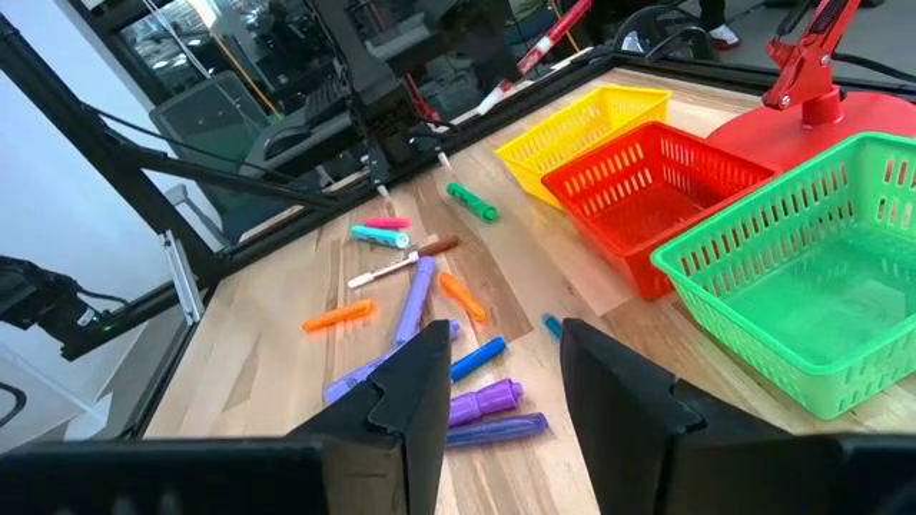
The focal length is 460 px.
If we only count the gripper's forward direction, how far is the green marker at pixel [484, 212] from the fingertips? The green marker at pixel [484, 212] is 40.5 cm ahead.
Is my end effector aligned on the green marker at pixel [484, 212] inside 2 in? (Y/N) N
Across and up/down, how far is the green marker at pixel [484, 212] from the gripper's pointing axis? To line the gripper up with the green marker at pixel [484, 212] in its own frame, it should move 0.8 cm right and 8.0 cm down.
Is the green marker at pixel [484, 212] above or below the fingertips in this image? The green marker at pixel [484, 212] appears above the fingertips in the image.
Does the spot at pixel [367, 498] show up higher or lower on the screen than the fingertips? In the picture, the spot at pixel [367, 498] appears lower than the fingertips.
